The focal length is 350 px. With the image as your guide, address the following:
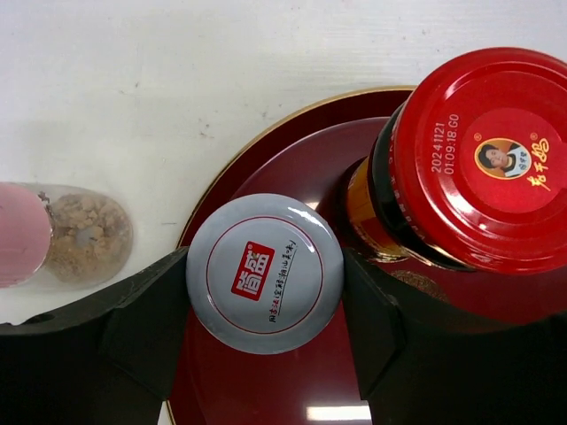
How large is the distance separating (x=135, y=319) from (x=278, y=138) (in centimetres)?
15.6

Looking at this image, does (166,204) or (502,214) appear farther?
(166,204)

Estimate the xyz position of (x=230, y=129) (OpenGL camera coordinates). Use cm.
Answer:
(-3.2, 6.1, -23.8)

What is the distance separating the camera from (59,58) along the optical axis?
9.53 inches

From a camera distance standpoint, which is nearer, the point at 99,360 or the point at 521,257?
the point at 99,360

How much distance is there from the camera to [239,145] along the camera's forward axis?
0.237m

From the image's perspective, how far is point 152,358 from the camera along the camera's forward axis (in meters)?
0.100

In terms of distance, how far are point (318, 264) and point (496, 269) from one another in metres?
0.057

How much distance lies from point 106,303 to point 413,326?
7.2 centimetres

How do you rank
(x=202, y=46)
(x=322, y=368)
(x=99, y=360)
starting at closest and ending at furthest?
(x=99, y=360) < (x=322, y=368) < (x=202, y=46)

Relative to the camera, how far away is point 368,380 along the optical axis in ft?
0.345

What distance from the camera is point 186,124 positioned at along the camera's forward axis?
23.8 centimetres

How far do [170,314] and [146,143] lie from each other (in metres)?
0.157

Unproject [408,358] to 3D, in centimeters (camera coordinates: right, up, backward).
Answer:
(2.8, -3.0, -7.3)

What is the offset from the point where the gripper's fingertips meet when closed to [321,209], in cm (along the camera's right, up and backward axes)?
(3.4, 2.2, -8.1)

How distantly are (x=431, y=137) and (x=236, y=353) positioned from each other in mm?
181

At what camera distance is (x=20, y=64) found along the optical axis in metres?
0.242

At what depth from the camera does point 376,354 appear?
0.315ft

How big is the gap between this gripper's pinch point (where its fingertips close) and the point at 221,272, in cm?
2.7

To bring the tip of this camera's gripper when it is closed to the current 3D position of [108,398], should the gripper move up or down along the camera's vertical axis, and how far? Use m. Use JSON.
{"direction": "down", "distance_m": 0.023}

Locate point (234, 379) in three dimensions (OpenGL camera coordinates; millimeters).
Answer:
(-27, -104, -220)

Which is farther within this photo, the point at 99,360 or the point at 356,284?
the point at 356,284

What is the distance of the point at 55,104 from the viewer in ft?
0.785

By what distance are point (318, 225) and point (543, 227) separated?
6.8 centimetres

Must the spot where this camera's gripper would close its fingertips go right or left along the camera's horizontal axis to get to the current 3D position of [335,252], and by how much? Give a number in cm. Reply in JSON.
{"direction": "right", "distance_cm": 2.7}

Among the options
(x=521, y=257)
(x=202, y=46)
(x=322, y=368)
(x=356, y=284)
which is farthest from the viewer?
(x=202, y=46)

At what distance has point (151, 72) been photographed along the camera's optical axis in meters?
0.241
